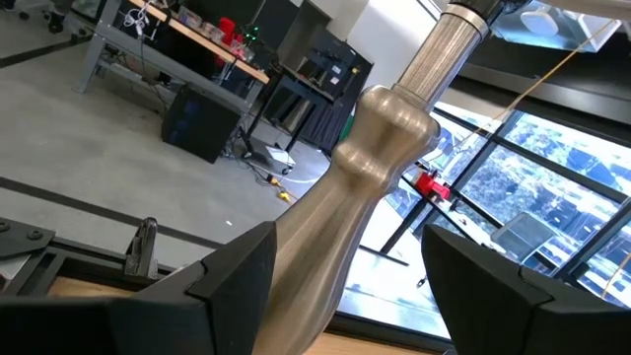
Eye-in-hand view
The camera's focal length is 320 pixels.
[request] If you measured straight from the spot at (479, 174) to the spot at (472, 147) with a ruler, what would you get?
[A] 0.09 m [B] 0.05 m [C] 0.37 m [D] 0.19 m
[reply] [C]
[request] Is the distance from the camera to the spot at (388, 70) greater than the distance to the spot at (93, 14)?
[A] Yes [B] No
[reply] [A]
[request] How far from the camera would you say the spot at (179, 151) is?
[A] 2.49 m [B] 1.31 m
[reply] [A]
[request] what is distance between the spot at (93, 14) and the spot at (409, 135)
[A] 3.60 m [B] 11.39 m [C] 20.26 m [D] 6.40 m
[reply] [A]
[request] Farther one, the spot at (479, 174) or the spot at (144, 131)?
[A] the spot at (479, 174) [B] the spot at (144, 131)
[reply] [A]
